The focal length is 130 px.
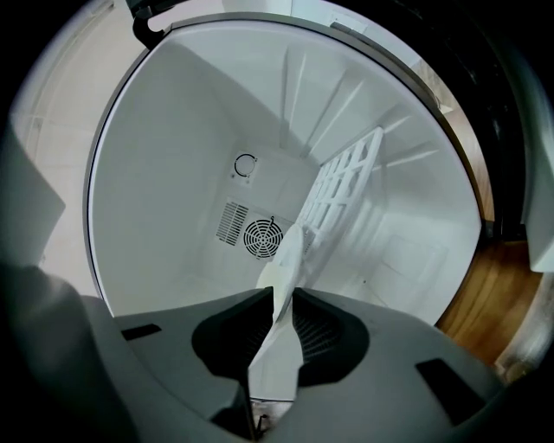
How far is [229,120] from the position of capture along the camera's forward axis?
179 millimetres

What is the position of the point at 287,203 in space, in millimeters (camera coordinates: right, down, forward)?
(18, -35, 256)

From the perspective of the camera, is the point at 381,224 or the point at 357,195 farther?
the point at 381,224

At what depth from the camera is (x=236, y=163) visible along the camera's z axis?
0.791ft

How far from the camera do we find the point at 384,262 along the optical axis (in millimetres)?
236

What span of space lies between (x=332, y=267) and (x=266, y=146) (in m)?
0.284

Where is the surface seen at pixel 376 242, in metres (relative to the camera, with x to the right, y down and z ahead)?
(0.220, 0.048, 0.251)

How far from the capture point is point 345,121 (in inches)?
4.40

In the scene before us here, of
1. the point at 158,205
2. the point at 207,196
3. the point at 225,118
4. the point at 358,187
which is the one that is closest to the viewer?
the point at 358,187

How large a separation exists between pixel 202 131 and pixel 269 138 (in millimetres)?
112

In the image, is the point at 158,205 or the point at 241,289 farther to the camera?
the point at 241,289

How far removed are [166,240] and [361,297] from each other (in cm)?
41.0

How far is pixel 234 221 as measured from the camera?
25.9 centimetres

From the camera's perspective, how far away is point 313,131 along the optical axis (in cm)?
15.4

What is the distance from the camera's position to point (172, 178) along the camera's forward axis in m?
0.143

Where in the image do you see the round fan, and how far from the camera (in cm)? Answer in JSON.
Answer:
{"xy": [260, 238], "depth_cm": 26.2}

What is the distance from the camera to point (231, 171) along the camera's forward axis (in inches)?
9.56

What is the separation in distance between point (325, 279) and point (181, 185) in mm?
320

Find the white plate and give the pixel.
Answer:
(286, 260)
